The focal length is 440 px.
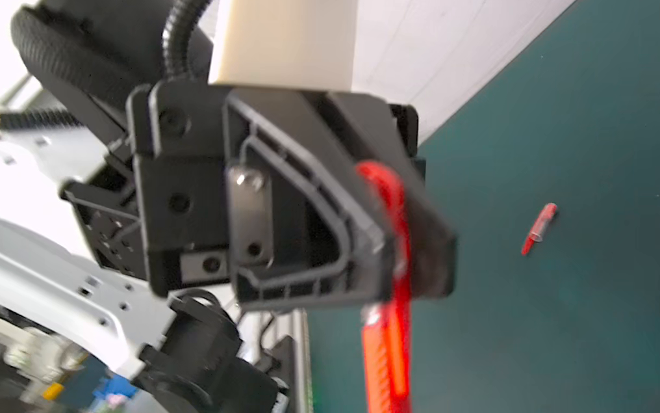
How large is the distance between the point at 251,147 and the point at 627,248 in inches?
11.35

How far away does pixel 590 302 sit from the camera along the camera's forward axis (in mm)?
285

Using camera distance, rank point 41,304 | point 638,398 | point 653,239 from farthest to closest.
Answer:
point 41,304
point 653,239
point 638,398

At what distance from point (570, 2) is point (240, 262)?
0.711 meters

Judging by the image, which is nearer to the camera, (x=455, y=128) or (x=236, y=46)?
(x=236, y=46)

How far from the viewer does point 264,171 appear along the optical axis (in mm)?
142

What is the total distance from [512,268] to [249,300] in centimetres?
28.6

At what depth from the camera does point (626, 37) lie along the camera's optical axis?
0.480 meters

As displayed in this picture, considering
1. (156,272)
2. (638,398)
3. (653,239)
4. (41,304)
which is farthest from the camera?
(41,304)

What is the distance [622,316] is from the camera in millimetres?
261

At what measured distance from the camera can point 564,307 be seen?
0.977 feet

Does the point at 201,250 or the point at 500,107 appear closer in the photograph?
the point at 201,250

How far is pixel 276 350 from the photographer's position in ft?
1.741

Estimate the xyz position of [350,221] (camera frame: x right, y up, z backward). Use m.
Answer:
(0.006, -0.004, -0.115)

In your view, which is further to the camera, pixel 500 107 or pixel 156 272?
pixel 500 107

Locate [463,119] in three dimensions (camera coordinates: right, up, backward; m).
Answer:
(0.199, 0.117, -0.635)

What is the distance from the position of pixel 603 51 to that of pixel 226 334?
20.00 inches

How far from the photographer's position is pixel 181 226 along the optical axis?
16.1cm

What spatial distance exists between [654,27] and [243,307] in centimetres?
53.8

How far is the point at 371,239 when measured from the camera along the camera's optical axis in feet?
0.354

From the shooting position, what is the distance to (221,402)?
410mm

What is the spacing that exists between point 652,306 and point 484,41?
0.504m

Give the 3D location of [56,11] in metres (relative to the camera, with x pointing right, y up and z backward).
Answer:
(-0.102, 0.067, -0.193)
